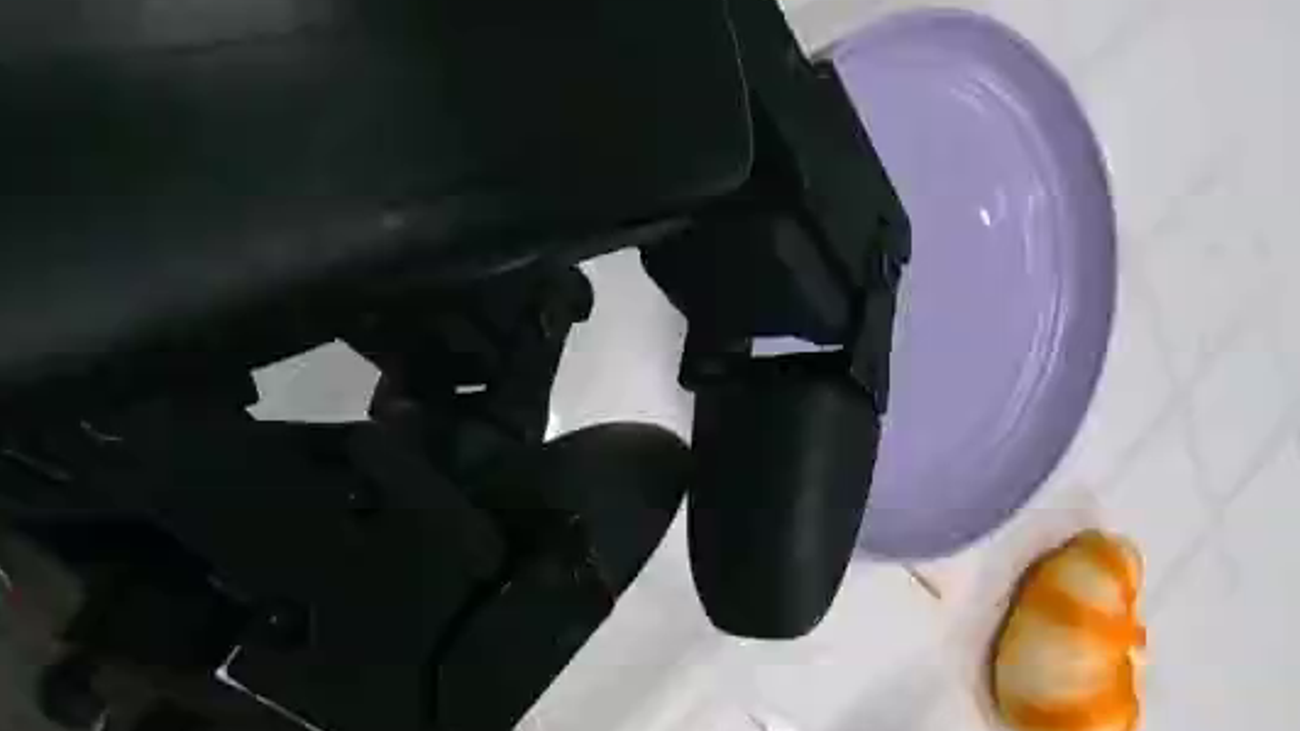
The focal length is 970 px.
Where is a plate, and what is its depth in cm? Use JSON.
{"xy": [981, 130], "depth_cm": 36.9}
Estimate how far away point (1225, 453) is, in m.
0.527
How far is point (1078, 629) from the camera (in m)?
0.421
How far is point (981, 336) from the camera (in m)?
0.392
